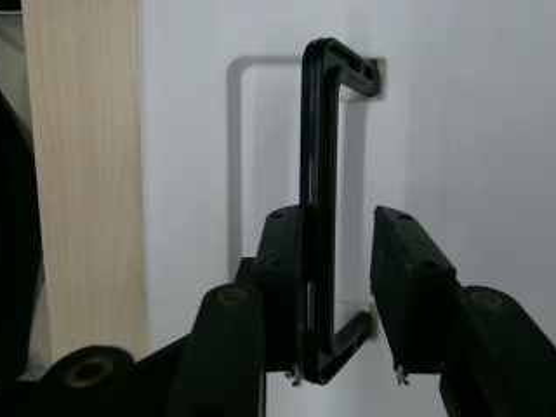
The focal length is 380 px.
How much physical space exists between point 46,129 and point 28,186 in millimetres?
108

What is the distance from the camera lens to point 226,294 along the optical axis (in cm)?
7.2

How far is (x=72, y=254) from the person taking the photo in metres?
0.305

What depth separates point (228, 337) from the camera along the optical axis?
0.061m

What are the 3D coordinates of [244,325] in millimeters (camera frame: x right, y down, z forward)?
(-6, 20, 63)

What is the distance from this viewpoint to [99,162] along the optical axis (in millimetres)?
296

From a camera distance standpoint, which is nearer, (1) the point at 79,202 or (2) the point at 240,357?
(2) the point at 240,357

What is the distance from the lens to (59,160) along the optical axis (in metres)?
0.297

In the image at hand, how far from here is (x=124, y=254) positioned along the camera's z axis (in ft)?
0.995

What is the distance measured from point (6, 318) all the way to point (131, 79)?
0.907 ft

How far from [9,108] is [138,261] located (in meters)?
0.210

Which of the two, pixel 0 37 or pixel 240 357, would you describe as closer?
pixel 240 357

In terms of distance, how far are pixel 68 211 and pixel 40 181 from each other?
3.0 centimetres

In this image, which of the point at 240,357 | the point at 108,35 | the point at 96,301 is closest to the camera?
the point at 240,357

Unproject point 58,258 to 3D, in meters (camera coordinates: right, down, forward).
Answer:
(-0.173, 0.039, 0.306)

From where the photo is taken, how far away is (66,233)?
304mm

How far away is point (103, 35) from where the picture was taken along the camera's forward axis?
28.5cm
